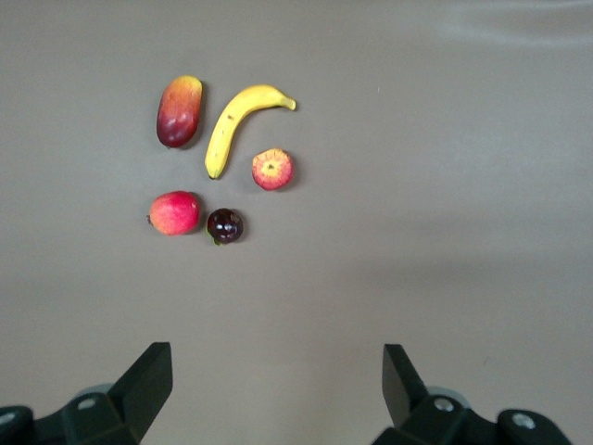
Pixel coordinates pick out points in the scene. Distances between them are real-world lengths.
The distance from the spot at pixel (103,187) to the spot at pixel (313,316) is 44.7 cm.
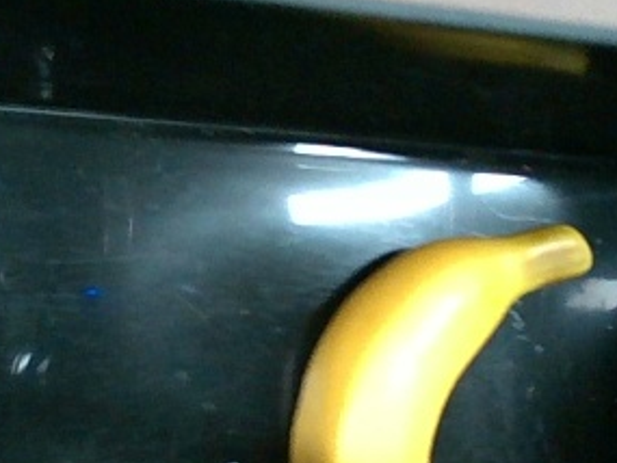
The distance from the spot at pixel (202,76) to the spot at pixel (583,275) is 14.8 cm.
